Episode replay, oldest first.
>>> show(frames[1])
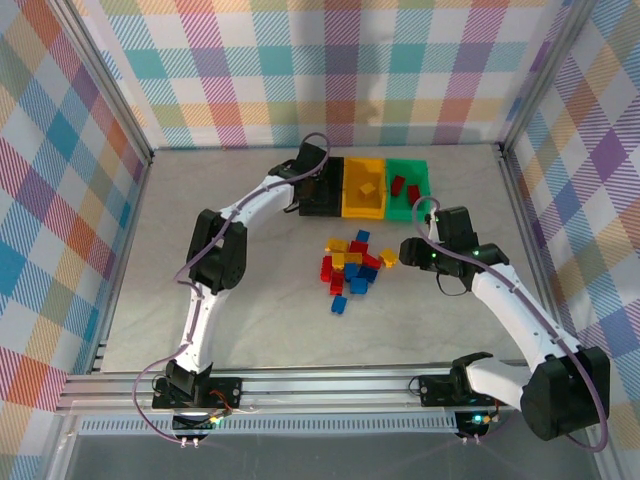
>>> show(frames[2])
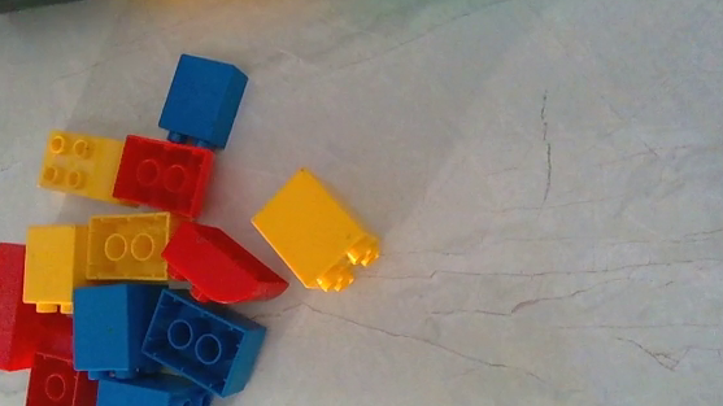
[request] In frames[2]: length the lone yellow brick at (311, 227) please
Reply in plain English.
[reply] Tip to tip, the lone yellow brick at (311, 227) measures about 4.7cm.
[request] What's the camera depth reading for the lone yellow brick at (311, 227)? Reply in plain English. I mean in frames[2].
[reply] The distance from the camera to the lone yellow brick at (311, 227) is 20.3cm.
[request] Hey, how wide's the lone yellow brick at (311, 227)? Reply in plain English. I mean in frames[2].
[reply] Edge to edge, the lone yellow brick at (311, 227) spans 3.3cm.
